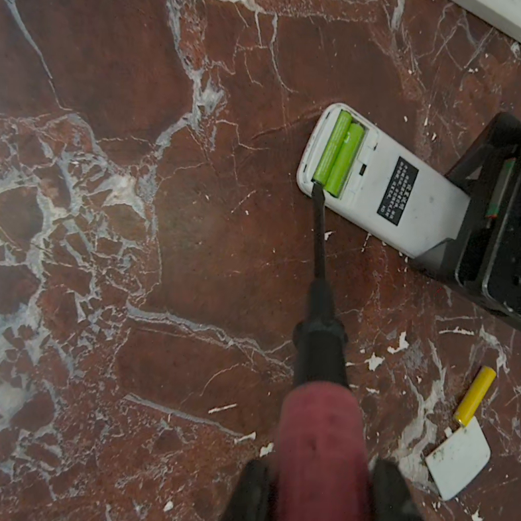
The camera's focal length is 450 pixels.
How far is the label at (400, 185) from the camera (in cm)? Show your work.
True size ≈ 3.6 cm
Endpoints: (387, 219), (409, 163)
Apparent size = √((409 − 387)² + (219 − 163)²) = 60 px
Distance from the camera = focal length × true size ÷ apparent size = 450 × 3.6 ÷ 60 = 27.0 cm
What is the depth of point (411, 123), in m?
0.306
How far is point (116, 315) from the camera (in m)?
0.222
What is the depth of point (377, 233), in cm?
27.5
